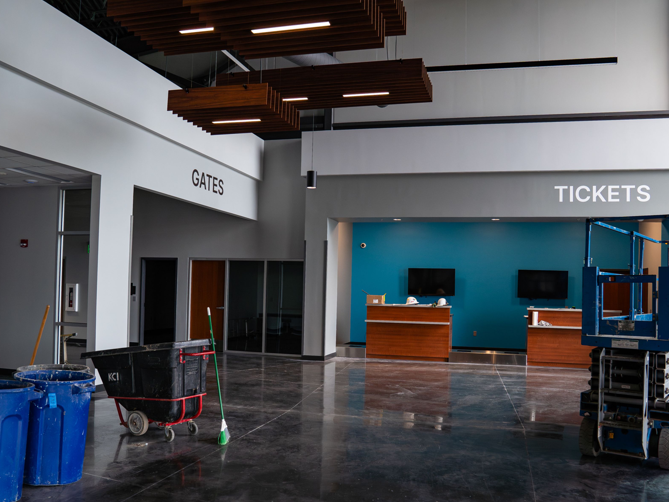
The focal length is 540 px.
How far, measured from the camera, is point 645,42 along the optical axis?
31.8ft

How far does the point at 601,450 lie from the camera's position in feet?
15.5

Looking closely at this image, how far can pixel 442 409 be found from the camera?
6647mm

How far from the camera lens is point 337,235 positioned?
450 inches

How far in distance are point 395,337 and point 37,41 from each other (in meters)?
7.77

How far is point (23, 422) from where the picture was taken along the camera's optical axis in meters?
3.71

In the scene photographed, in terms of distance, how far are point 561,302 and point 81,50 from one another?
974 centimetres

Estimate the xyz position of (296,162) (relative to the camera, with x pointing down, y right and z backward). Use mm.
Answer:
(-1874, -810, -11528)

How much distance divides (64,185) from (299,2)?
4.77 metres

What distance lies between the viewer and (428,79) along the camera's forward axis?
24.6 ft

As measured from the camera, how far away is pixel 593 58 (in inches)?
346

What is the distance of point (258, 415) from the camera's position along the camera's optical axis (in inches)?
245

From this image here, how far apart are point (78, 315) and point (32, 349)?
1.04 meters

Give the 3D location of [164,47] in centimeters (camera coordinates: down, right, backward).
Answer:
(-241, -201, -646)

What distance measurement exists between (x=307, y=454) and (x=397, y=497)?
1.17 meters

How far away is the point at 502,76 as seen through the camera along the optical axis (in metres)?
10.2

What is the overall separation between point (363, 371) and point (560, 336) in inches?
151

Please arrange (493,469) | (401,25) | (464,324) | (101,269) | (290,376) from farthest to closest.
1. (464,324)
2. (290,376)
3. (101,269)
4. (401,25)
5. (493,469)

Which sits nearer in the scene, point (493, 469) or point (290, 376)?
point (493, 469)

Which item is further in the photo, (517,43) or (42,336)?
(517,43)

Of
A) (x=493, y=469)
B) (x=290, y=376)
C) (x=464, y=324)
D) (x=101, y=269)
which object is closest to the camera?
(x=493, y=469)

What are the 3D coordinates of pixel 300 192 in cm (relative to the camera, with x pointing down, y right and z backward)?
(-124, -73, -1147)

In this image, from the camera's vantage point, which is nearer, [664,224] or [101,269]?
[664,224]
